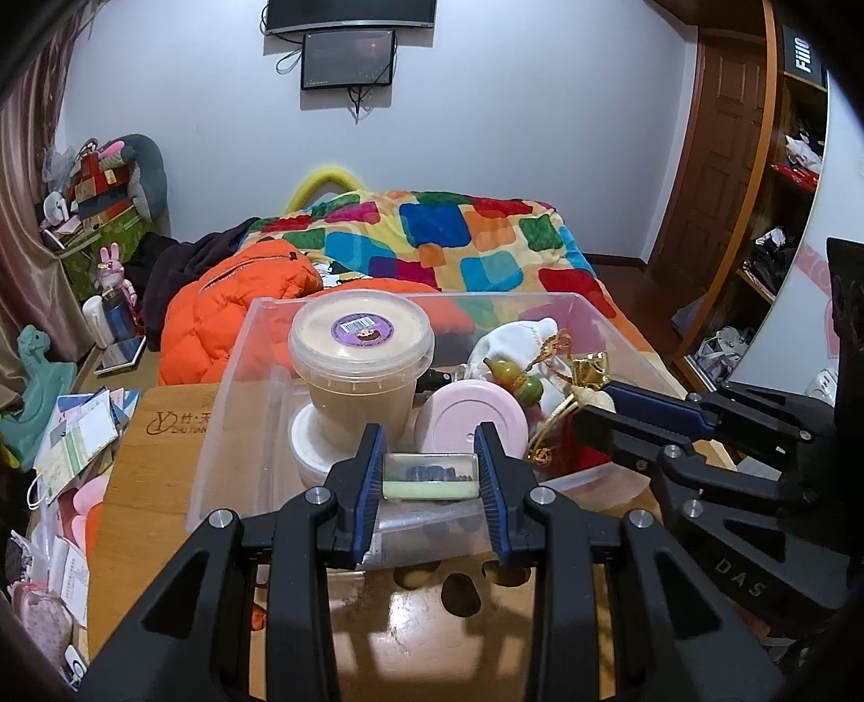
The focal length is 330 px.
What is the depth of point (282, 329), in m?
0.218
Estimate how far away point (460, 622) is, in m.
0.125
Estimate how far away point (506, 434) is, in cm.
16.6
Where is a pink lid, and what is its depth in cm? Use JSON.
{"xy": [448, 420], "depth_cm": 17.1}
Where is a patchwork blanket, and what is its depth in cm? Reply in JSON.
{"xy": [451, 242], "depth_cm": 73.0}
